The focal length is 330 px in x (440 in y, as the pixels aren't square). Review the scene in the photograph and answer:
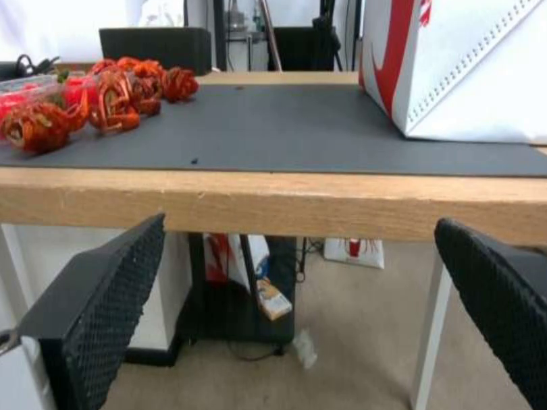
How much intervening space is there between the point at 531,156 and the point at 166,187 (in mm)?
256

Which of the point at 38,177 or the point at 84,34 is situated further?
the point at 84,34

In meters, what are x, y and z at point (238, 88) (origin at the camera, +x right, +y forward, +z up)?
(-0.060, 0.558, 0.151)

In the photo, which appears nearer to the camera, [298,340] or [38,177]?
[38,177]

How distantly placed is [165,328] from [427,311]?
2.673ft

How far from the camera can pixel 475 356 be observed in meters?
1.119

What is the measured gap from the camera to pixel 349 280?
4.846ft

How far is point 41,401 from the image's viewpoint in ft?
0.197

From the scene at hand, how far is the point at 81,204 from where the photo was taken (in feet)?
0.682

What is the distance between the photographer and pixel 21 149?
0.859 ft

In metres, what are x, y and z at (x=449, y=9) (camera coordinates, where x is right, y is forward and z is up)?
(0.133, 0.246, 0.111)

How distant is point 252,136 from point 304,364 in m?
0.938

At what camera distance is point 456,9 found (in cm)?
24.5

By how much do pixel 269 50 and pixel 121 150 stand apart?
2329 millimetres

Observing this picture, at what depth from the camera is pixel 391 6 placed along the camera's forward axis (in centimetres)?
31.4

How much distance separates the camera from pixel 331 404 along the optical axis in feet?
3.243

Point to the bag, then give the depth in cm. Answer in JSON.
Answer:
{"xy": [485, 48], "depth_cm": 24.9}
